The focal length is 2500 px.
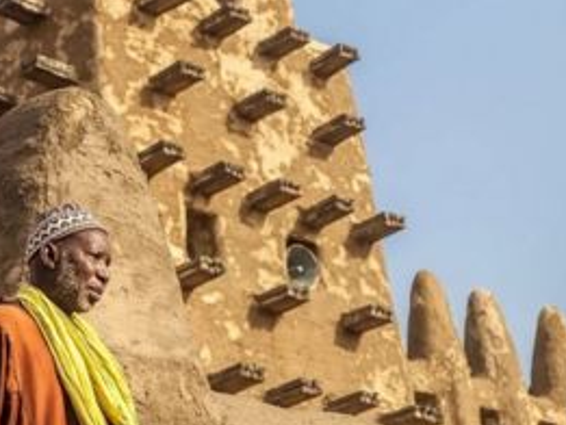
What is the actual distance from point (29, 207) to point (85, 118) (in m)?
0.57

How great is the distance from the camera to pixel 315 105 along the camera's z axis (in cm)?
2582

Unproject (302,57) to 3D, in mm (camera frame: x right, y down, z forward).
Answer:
(202, -1609, 25955)

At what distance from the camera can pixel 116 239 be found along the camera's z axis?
1063cm

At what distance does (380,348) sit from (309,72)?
3.18m

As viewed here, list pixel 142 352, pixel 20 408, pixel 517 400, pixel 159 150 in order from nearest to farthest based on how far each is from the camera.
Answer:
pixel 20 408, pixel 142 352, pixel 159 150, pixel 517 400

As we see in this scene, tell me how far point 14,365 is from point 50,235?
0.67m

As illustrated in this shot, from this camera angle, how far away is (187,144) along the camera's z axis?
23.9 m

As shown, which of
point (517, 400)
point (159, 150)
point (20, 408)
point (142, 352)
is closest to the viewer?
point (20, 408)

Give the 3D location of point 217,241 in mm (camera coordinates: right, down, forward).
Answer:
(-612, 275, 23588)

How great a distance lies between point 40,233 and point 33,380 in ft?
2.27

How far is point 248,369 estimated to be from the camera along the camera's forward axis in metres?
21.5

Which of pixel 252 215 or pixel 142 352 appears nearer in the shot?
pixel 142 352

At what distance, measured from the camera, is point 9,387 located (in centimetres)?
758

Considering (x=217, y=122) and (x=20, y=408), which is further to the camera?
(x=217, y=122)

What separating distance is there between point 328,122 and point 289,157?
575mm

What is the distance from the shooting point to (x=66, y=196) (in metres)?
10.5

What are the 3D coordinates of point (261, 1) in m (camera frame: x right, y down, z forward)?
(-0.23, -2.21, 26.19)

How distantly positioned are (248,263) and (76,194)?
43.3 feet

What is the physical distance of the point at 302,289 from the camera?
23.7m

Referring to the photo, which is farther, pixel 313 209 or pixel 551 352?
pixel 551 352

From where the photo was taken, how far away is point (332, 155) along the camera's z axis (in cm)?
2571

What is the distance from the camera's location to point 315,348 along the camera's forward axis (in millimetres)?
23870
